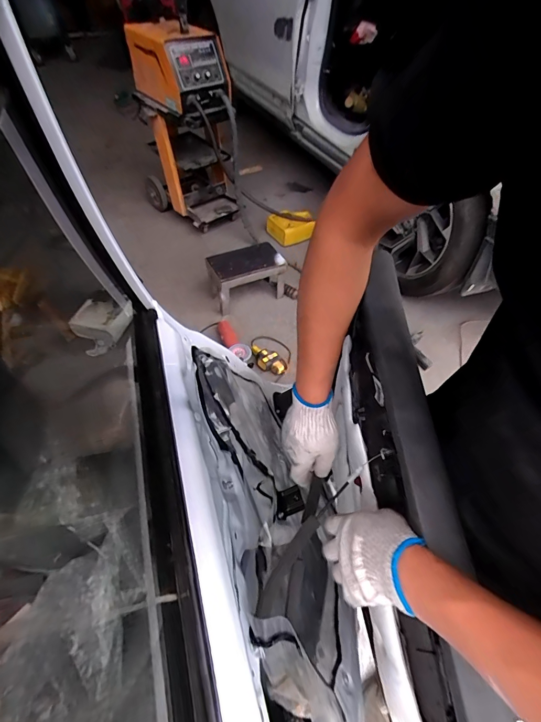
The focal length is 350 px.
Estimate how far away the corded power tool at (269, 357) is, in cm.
148.4
